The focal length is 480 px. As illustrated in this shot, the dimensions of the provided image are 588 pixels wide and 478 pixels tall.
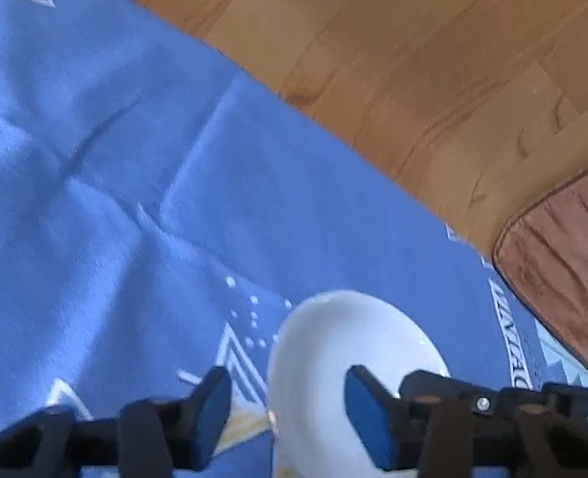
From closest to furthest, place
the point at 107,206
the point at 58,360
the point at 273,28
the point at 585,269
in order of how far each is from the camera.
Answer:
1. the point at 58,360
2. the point at 107,206
3. the point at 273,28
4. the point at 585,269

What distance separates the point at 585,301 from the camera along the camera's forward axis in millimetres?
599

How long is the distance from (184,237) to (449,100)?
35.6 cm

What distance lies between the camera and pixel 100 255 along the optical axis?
0.678 feet

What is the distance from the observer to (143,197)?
0.807 ft

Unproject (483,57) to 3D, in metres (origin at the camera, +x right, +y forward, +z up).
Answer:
(0.194, 0.443, 0.188)

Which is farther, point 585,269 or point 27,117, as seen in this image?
point 585,269

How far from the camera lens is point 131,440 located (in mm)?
78

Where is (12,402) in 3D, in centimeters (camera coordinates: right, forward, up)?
(-10.0, 14.2, -5.6)

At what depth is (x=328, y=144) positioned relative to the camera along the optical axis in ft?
1.42

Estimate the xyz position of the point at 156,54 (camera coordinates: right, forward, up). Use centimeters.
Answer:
(-10.5, 34.1, 14.3)

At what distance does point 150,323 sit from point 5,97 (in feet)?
0.48

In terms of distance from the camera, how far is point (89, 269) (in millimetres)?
198

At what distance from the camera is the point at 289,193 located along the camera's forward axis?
0.34m

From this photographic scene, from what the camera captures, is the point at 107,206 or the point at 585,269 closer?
the point at 107,206

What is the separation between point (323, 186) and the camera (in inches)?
14.73

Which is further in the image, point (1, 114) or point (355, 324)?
point (1, 114)

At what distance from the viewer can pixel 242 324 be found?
239 mm

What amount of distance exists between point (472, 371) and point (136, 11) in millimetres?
407

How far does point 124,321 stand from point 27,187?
0.08 m

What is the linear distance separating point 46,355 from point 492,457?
0.15 metres

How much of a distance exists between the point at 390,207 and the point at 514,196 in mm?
215

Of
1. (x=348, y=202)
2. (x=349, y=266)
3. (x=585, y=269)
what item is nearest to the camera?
(x=349, y=266)
